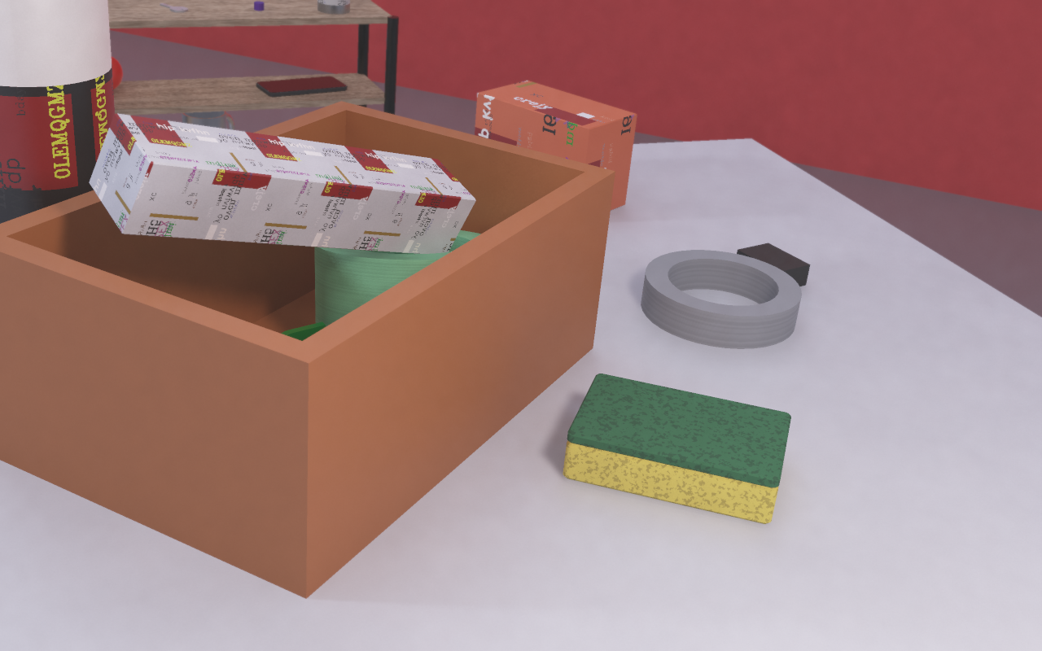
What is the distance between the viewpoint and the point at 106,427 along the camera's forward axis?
1.890 feet

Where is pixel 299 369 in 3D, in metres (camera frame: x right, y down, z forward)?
(-0.090, 0.018, 0.502)

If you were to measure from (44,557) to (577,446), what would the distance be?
0.263m

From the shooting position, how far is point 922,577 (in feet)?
1.987

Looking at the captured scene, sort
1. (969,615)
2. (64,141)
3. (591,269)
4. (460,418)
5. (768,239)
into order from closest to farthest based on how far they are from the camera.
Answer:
(969,615) < (460,418) < (64,141) < (591,269) < (768,239)

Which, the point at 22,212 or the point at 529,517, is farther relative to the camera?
the point at 22,212

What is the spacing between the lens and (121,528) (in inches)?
23.06

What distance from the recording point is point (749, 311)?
80.7 centimetres

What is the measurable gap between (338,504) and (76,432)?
0.450ft

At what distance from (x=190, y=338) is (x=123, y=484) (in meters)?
0.103

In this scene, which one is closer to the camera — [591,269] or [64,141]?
[64,141]

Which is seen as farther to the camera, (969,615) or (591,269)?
(591,269)

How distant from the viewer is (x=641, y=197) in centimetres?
105.0

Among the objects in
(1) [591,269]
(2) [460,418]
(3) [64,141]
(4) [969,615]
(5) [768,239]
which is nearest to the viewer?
(4) [969,615]

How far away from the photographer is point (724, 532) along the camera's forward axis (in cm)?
62.5

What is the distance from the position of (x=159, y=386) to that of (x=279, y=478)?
0.070 meters

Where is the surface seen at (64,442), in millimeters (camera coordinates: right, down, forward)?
(-220, 56, 595)

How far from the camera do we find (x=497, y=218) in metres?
0.776

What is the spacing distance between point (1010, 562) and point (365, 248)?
0.370 m

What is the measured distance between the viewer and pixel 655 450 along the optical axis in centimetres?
63.4

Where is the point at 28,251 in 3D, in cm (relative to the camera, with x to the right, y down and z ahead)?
(-22.7, -3.4, 57.0)

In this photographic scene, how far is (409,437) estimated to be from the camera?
0.597 metres

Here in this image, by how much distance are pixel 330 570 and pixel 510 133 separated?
517 mm
